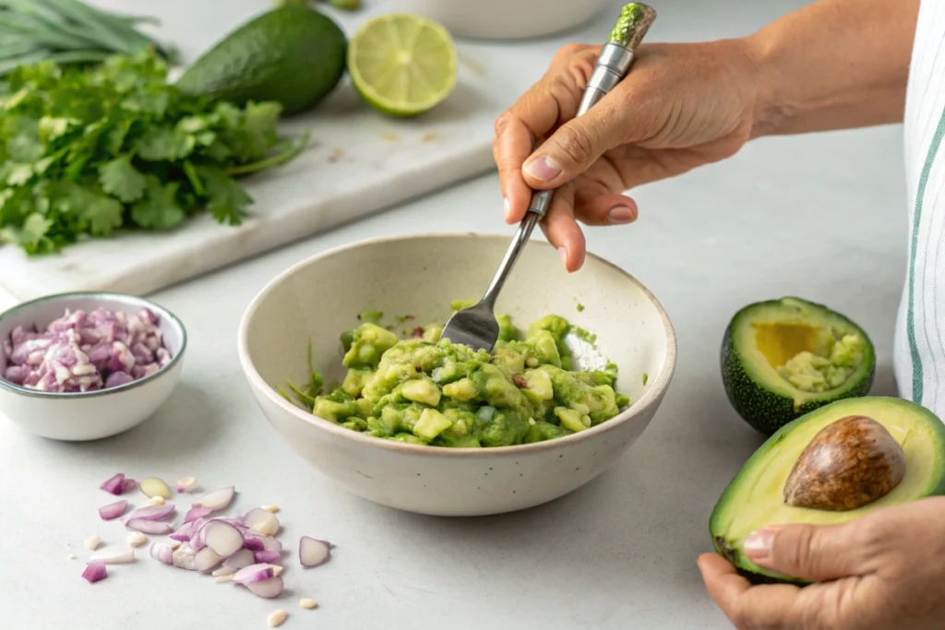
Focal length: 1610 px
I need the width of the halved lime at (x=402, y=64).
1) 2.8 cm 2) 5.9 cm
2
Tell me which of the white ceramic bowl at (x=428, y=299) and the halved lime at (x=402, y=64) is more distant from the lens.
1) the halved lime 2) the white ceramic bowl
1
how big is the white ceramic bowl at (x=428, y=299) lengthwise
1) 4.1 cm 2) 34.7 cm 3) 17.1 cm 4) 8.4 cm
3
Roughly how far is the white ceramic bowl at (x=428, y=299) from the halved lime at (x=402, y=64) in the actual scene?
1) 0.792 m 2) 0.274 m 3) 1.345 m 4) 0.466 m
2
